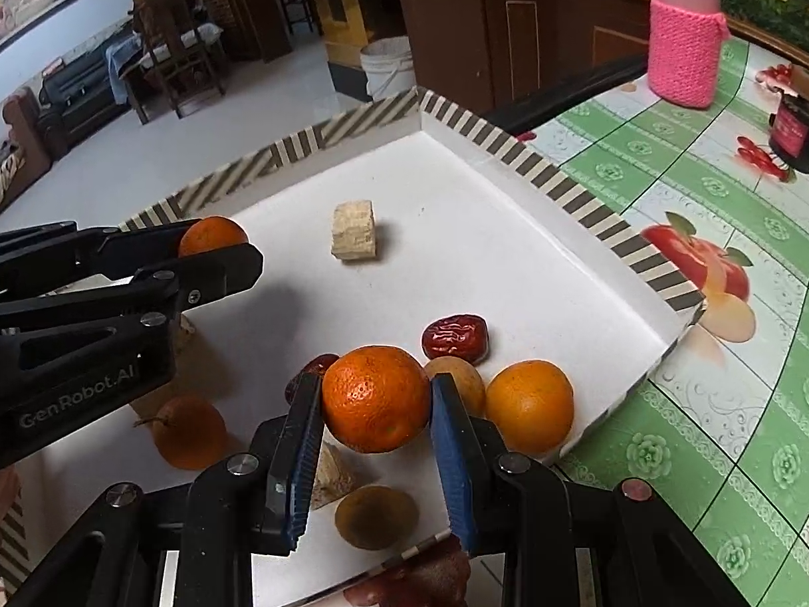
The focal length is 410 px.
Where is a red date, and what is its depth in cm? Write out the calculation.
Location: (456, 336)
Edge pixels: (422, 333), (489, 341)
Apparent span = sqrt((489 - 422)^2 + (341 - 333)^2) = 67 px
Real span ≈ 2.8 cm
Distance from the camera = focal length * real span / apparent span = 410 * 2.8 / 67 = 17.1 cm
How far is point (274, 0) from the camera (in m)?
2.890
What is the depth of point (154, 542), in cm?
6.1
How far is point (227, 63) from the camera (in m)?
3.074
